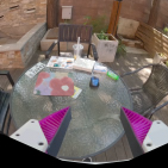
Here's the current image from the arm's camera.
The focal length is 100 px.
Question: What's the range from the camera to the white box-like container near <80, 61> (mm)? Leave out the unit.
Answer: 818

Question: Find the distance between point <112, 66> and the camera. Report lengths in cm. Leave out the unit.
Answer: 212.0

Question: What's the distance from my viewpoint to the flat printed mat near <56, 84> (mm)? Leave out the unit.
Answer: 666

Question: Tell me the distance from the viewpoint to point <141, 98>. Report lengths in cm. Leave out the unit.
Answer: 109.8

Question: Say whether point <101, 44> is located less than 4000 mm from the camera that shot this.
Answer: yes

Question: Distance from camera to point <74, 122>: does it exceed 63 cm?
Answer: no

